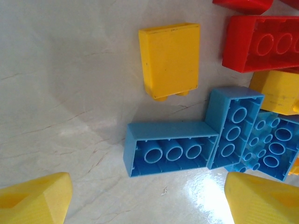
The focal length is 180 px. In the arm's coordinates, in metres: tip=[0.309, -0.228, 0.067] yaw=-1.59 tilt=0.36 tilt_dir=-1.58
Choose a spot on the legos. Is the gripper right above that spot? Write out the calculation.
Legos: at (169, 60)
Spot straight below the gripper: (131, 149)
Offset right in the picture ~ 0.025 m
Offset up in the picture ~ 0.053 m
Picture right, in the arm's axes = (cos(yaw), sin(yaw)) = (cos(-1.59), sin(-1.59)) = (-0.019, -1.000)
Picture up, in the arm's axes = (-sin(yaw), cos(yaw)) = (1.000, -0.019)
Move = offset right * picture right + offset up * picture up = 0.025 * (-0.019, -1.000) + 0.053 * (1.000, -0.019) = (0.053, -0.026) m
Target = tip + move = (0.309, -0.228) + (0.053, -0.026) = (0.362, -0.254) m
Length of the move = sqrt(0.053**2 + (-0.026)**2) = 0.059 m
Lined up (within 0.02 m)? 0.059 >= 0.02, so no
